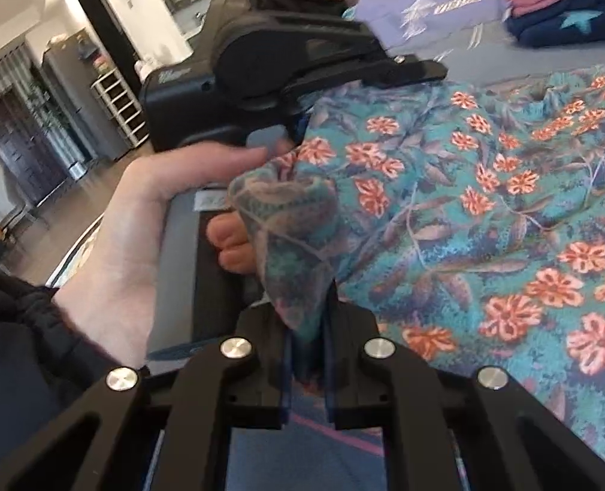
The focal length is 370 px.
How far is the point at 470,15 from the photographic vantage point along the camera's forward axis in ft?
2.208

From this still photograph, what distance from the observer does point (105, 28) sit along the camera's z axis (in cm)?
307.0

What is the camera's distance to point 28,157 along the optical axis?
3924 millimetres

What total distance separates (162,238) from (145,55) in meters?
3.625

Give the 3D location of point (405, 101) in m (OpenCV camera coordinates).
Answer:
(0.061, -0.083, 0.199)

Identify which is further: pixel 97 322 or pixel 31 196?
pixel 31 196

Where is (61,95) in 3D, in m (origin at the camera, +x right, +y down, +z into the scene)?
(-3.082, -1.751, 3.644)

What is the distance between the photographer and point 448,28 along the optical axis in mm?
711

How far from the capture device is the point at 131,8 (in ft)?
8.454

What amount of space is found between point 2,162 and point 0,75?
3.955 ft

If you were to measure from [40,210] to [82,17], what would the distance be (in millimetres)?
2595

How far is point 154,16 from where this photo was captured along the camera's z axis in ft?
8.319

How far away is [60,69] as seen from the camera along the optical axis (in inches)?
131.44

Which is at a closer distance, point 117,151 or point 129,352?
point 129,352

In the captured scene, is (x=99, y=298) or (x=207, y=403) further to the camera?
(x=99, y=298)

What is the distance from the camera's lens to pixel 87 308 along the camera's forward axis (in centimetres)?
15.2

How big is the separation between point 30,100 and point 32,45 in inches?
30.82

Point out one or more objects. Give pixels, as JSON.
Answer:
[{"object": "floral garment", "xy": [514, 222]}]
